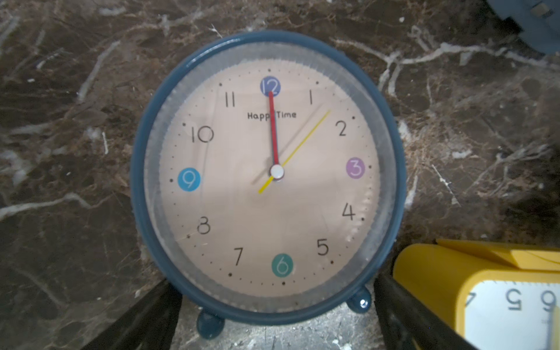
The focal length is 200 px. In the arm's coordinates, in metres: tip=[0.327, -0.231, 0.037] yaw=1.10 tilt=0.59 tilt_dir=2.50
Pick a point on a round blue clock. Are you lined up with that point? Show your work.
Round blue clock: at (269, 176)
Going straight down, the gripper lands at: (277, 285)
Gap right in the image ≈ -0.004 m
Gap up in the image ≈ 0.050 m
Image right, in the arm's axes = (cos(yaw), sin(yaw)) = (cos(1.10), sin(1.10)) = (0.454, 0.891)
Image up, in the arm's axes = (-sin(yaw), cos(yaw)) = (-0.891, 0.454)
Move = gap right × image right + gap up × image up = -0.004 × (0.454, 0.891) + 0.050 × (-0.891, 0.454) = (-0.046, 0.019) m
Target = tip + move = (0.327, -0.231) + (-0.046, 0.019) = (0.281, -0.212) m
Distance to move = √((-0.046)² + 0.019²) = 0.050 m
Lined up (within 0.02 m)? 0.050 ≥ 0.02, so no
